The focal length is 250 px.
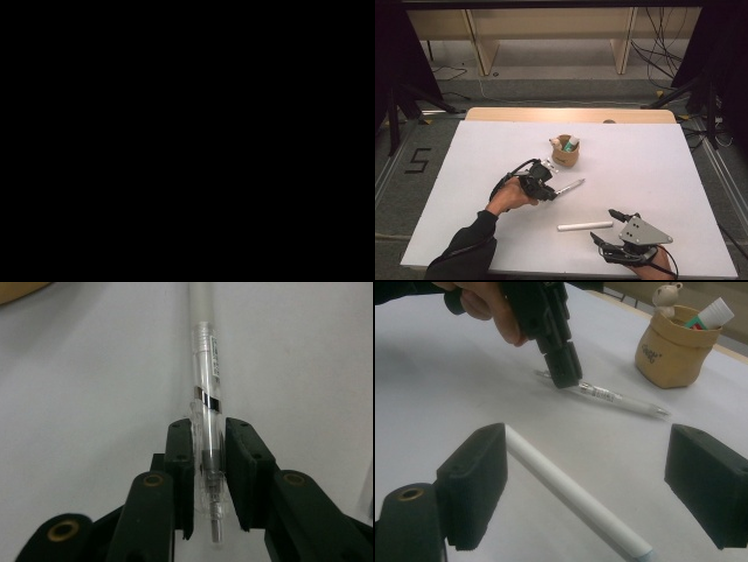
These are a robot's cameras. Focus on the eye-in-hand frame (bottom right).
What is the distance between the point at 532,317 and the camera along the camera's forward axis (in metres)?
0.208

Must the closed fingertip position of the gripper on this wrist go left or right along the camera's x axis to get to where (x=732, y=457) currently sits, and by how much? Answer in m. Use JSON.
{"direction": "right", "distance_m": 0.041}

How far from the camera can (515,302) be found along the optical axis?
0.674 ft

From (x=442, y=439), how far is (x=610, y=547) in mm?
155

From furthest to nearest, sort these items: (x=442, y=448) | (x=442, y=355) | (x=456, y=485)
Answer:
(x=442, y=355) → (x=442, y=448) → (x=456, y=485)

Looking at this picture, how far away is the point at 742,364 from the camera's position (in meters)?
0.402

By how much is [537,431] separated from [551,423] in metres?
0.018

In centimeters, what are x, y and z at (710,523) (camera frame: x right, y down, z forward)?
(4.6, 3.1, 7.8)

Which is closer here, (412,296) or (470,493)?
(470,493)

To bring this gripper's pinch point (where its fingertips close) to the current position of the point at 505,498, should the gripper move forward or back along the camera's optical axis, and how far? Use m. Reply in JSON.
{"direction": "forward", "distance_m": 0.069}

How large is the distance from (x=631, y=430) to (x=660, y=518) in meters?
0.091

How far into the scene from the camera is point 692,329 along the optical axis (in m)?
0.282

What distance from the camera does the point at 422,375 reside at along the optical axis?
0.905ft

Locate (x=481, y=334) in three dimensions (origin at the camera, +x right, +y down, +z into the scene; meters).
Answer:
(-0.114, -0.125, 0.363)

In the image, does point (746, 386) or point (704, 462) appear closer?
point (704, 462)

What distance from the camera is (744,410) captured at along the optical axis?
302mm

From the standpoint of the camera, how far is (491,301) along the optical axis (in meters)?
0.219

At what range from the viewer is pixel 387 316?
1.214 ft

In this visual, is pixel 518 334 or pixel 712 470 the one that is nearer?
pixel 712 470

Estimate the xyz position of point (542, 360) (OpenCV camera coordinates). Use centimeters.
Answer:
(-2.5, -8.0, 33.0)

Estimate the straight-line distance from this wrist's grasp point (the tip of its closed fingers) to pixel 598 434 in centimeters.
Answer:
13.2

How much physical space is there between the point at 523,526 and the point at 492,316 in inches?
7.09

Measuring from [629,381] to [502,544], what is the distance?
0.785 ft

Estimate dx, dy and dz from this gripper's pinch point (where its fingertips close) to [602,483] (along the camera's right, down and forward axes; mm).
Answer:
(23, 42, 88)

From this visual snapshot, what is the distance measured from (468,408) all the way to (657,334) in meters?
0.225

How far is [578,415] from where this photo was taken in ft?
0.848

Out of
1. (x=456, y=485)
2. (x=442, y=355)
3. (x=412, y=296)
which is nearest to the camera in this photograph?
(x=456, y=485)
